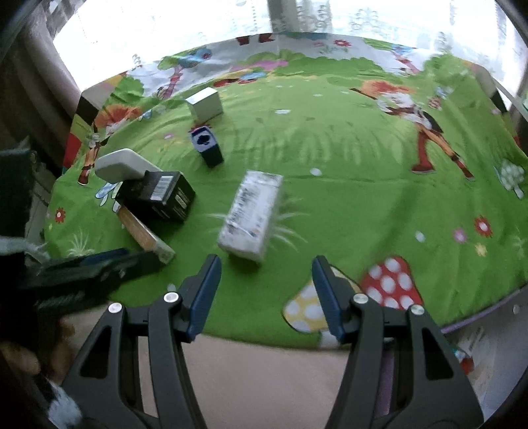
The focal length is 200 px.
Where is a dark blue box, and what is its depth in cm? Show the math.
Position in the image: (207, 147)
Edges: (197, 152), (217, 140)
Apparent span = √((217 − 197)² + (152 − 140)²) = 23 px
Physical span ≈ 2.5 cm
Depth = focal length × physical span / apparent span = 200 × 2.5 / 23 = 21.7 cm
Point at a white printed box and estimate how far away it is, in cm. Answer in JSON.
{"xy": [252, 214], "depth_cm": 15.5}
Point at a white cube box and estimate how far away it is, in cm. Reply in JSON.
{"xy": [205, 104], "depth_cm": 26.5}
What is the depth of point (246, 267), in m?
0.158
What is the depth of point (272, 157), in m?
0.218
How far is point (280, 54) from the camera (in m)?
0.401
